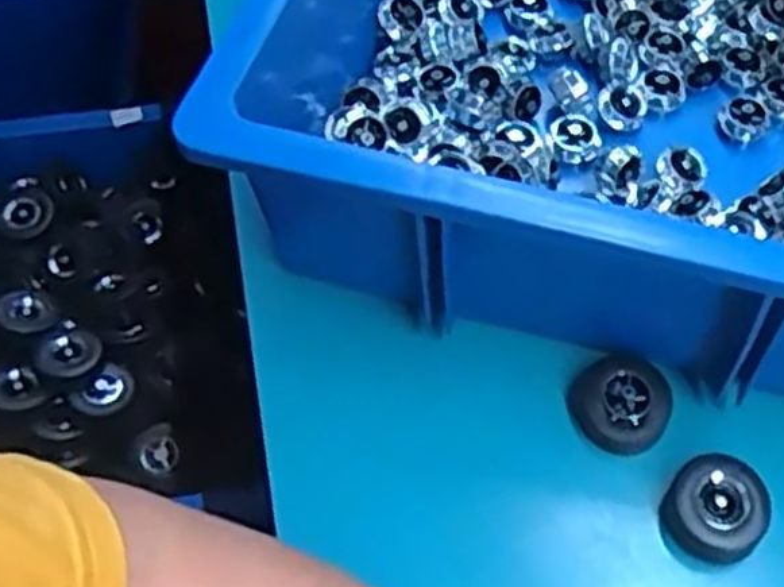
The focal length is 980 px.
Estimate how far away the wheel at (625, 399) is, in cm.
40.2
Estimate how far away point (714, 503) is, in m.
0.366
